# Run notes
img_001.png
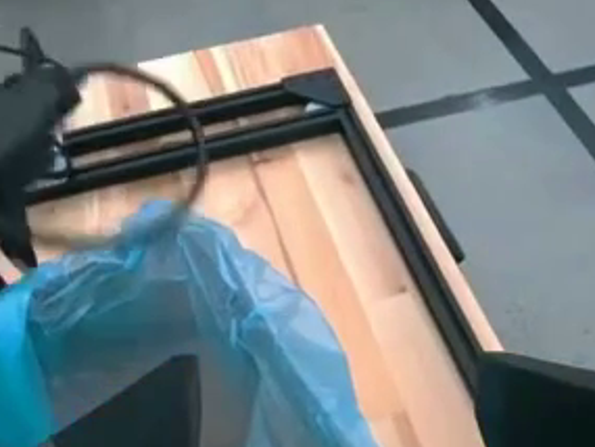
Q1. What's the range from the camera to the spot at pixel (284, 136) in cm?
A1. Approx. 70.8 centimeters

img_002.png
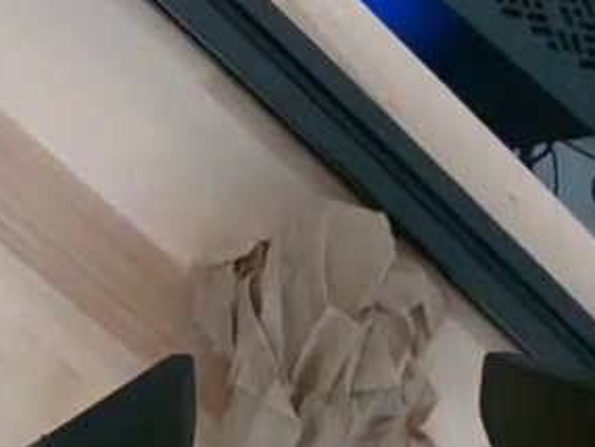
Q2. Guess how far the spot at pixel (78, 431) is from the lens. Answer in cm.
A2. Approx. 7.5 centimeters

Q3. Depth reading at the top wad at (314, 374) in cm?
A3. Approx. 17.4 centimeters

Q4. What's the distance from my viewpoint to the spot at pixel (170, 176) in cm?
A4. Approx. 20.4 centimeters

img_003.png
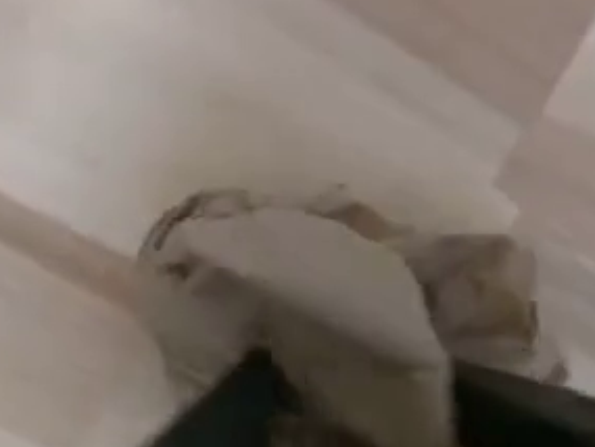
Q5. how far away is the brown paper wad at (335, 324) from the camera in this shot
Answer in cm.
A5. Approx. 9.8 centimeters

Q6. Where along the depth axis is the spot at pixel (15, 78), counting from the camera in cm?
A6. Approx. 12.2 centimeters

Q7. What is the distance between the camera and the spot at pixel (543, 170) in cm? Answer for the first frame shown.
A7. Approx. 184.7 centimeters

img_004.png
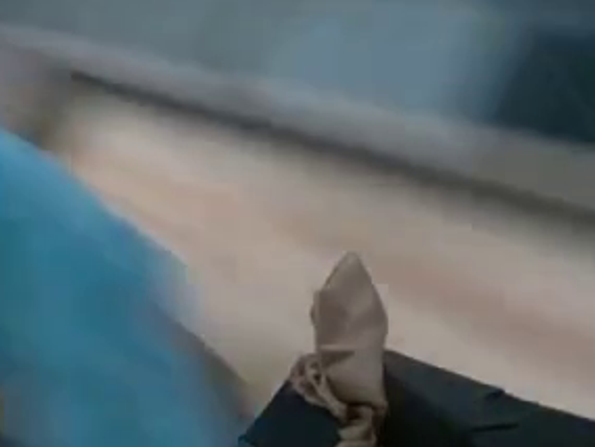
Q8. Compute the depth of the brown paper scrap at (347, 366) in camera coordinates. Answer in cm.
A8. Approx. 9.5 centimeters

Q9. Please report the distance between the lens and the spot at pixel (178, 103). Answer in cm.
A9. Approx. 62.4 centimeters

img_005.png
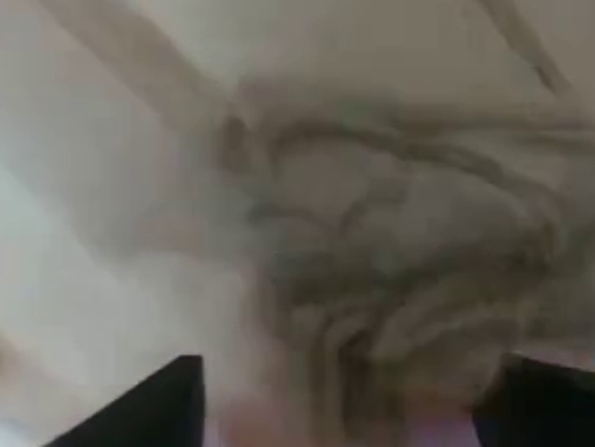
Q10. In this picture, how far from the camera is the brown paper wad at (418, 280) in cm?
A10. Approx. 12.7 centimeters

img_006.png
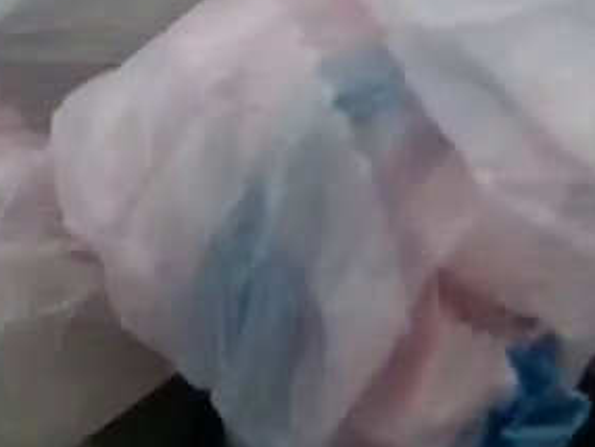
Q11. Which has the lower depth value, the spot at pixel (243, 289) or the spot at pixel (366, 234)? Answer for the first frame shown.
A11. The spot at pixel (243, 289)

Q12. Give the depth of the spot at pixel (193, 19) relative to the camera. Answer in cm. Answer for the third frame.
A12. Approx. 12.4 centimeters

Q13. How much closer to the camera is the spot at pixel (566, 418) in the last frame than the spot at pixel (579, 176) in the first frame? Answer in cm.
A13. 176.4 centimeters

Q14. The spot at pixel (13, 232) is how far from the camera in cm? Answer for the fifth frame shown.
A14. Approx. 13.5 centimeters

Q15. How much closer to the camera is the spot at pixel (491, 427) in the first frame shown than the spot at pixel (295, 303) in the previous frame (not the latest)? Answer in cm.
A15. 3.4 centimeters

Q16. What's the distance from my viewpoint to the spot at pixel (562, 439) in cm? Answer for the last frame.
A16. Approx. 6.7 centimeters

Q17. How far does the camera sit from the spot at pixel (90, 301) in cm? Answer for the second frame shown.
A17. Approx. 20.1 centimeters

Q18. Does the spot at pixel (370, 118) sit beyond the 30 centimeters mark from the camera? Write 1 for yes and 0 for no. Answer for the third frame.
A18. 0

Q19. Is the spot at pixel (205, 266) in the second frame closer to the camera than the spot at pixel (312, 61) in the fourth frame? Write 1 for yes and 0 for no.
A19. 1

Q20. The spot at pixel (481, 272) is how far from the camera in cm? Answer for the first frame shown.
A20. Approx. 163.7 centimeters

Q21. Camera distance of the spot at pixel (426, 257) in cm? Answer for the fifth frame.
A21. Approx. 12.2 centimeters

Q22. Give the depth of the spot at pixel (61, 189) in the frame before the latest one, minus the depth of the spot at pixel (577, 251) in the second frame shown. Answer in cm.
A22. -9.5 centimeters

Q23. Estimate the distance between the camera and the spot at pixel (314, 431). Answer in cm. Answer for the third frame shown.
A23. Approx. 10.0 centimeters

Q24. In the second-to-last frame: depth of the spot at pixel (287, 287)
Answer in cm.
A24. Approx. 13.2 centimeters

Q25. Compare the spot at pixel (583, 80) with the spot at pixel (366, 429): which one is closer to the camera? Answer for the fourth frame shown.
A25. The spot at pixel (366, 429)

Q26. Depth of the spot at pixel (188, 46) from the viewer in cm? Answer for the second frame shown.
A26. Approx. 20.4 centimeters

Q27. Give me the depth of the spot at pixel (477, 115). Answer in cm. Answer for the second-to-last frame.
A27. Approx. 10.9 centimeters

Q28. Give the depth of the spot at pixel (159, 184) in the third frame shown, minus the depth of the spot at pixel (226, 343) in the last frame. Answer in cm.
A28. 5.5 centimeters

